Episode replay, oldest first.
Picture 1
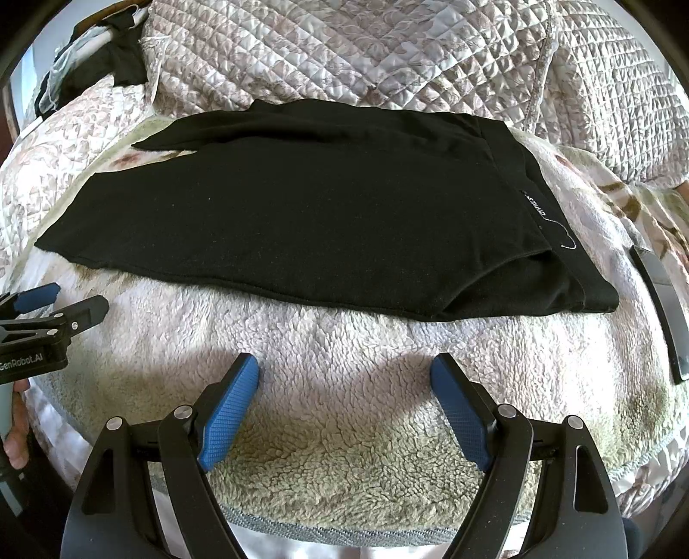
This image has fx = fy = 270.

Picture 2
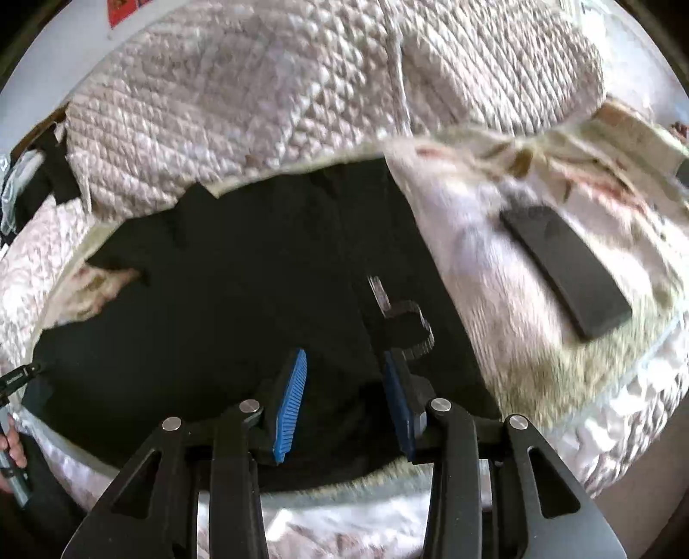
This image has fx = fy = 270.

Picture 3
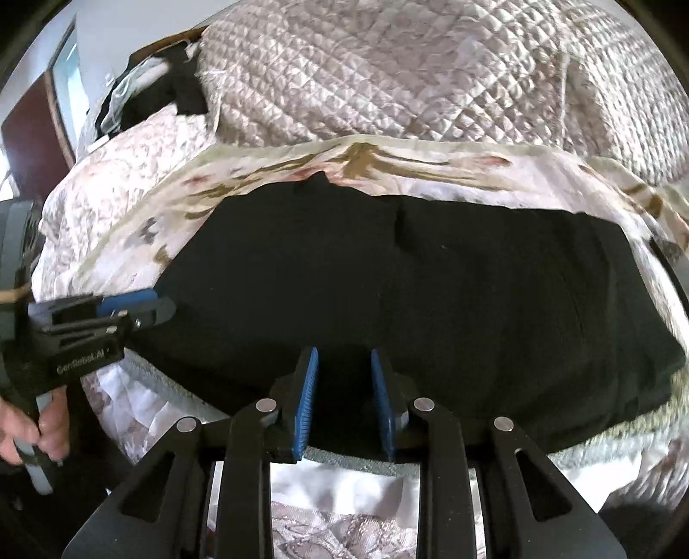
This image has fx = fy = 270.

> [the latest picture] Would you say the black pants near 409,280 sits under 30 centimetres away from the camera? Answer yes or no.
yes
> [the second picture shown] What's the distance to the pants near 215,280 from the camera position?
The pants near 215,280 is at a depth of 23.0 centimetres.
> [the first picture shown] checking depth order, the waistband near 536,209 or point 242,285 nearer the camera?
Comparing the waistband near 536,209 and point 242,285, the smaller distance from the camera belongs to point 242,285.
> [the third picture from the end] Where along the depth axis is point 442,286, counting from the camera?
In camera coordinates, point 442,286 has a depth of 12.3 centimetres.
